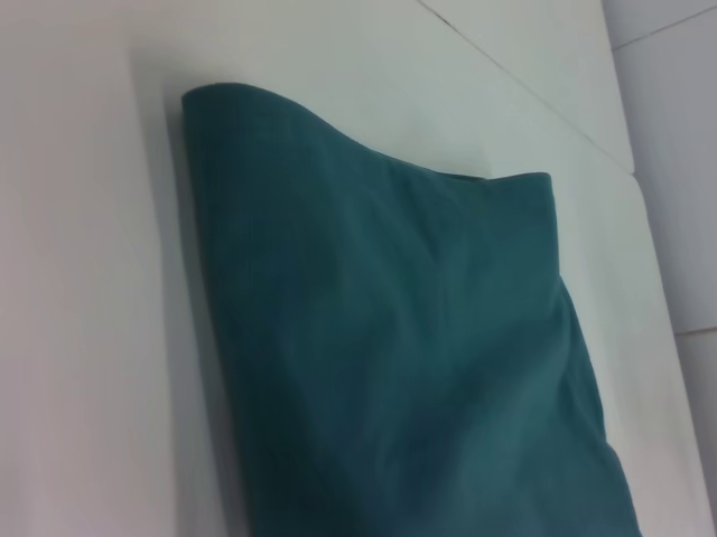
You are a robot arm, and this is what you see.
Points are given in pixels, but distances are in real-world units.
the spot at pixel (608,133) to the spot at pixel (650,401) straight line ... 303 millimetres
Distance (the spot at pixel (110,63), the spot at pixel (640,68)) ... 792 millimetres
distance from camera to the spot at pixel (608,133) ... 775 millimetres
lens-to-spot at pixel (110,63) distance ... 240 millimetres
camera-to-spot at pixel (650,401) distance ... 660 millimetres
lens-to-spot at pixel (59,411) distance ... 196 millimetres
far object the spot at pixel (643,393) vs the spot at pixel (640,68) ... The spot at pixel (640,68)
